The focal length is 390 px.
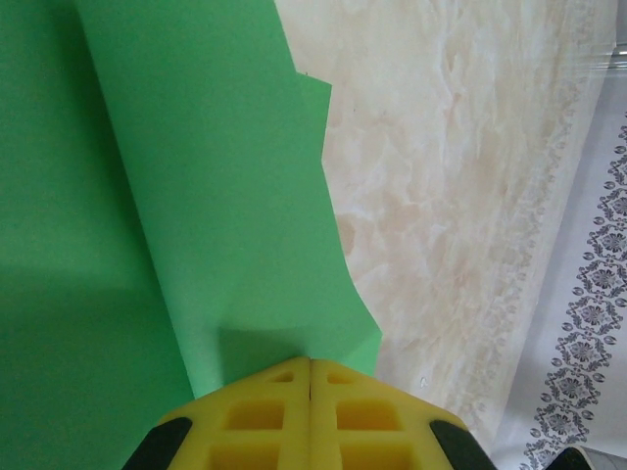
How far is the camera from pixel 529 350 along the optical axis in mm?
635

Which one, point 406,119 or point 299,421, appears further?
point 406,119

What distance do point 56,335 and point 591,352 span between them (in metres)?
0.73

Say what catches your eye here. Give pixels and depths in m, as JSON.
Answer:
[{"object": "paper", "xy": [206, 196], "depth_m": 0.069}]

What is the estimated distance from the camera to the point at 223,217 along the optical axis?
0.235 ft

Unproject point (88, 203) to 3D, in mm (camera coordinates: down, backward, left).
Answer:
(-6, -66, 37)

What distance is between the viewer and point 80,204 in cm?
6.5

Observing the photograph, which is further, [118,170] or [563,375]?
[563,375]

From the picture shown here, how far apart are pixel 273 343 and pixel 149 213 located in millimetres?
37

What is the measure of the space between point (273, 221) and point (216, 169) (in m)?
0.02

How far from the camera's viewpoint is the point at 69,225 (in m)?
0.06

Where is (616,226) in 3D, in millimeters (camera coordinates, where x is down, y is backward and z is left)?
(-18, -599, -487)

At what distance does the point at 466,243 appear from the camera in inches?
9.60

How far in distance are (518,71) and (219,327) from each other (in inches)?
10.32

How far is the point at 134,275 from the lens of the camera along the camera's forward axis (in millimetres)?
74

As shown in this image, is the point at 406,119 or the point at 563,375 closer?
the point at 406,119

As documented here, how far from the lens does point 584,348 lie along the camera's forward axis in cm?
59.4

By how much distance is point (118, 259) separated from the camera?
0.233ft
